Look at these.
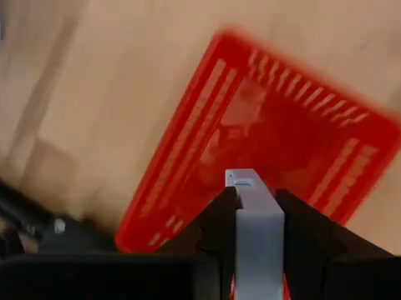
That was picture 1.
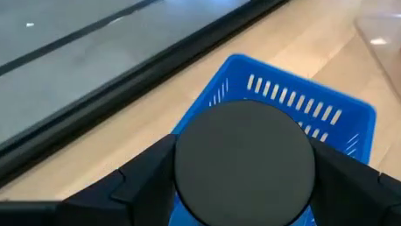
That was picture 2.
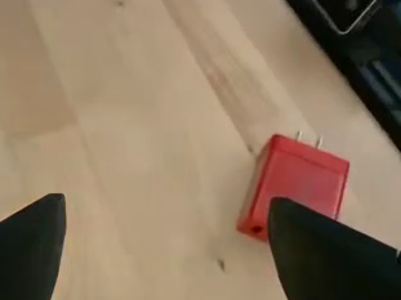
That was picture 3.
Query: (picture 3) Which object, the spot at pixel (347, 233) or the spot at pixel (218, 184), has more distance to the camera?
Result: spot at pixel (218, 184)
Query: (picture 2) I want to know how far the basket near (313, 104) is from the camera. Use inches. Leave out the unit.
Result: 8.3
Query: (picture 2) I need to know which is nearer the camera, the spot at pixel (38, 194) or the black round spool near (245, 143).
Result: black round spool near (245, 143)
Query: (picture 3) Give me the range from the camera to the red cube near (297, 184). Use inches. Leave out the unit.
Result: 9.4
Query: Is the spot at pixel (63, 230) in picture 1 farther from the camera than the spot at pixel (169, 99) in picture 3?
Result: Nope
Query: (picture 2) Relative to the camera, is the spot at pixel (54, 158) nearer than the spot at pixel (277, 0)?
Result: Yep
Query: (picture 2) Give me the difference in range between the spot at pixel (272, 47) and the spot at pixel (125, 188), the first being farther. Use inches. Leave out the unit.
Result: 9.9
